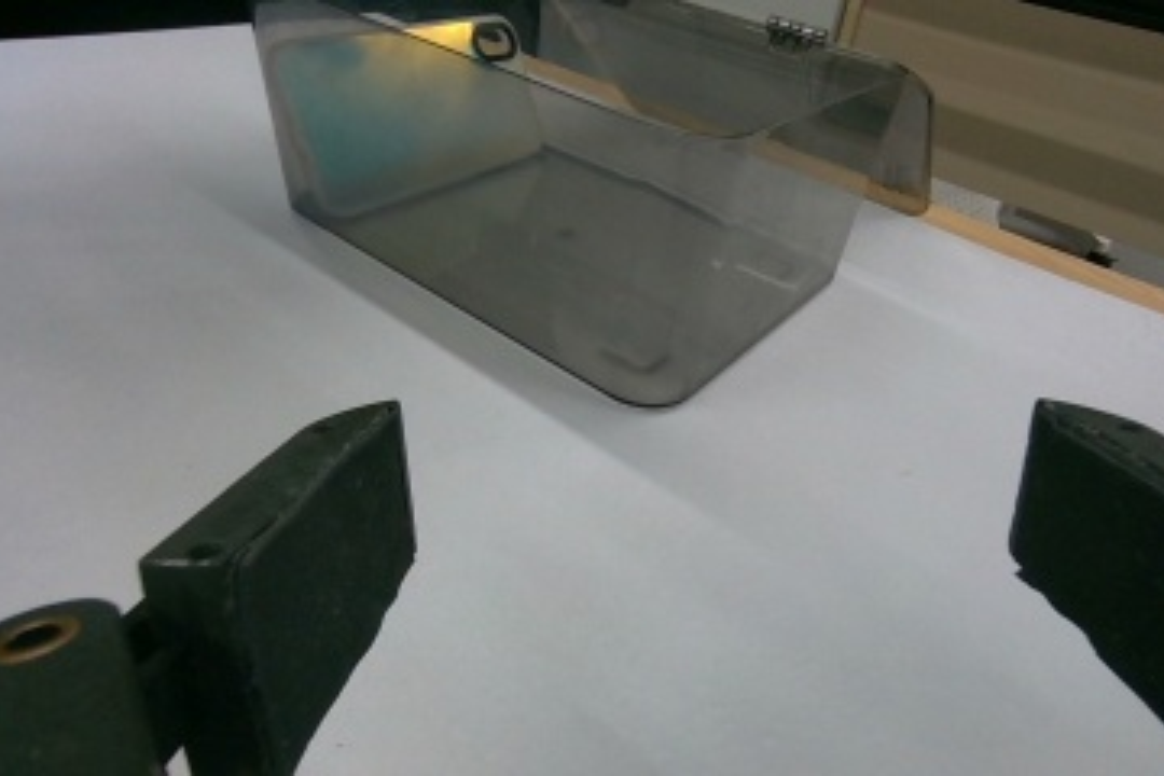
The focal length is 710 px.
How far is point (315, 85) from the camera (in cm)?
27.0
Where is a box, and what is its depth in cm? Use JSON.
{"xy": [599, 160], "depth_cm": 20.4}
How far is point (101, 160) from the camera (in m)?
0.34
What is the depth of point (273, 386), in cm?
23.4
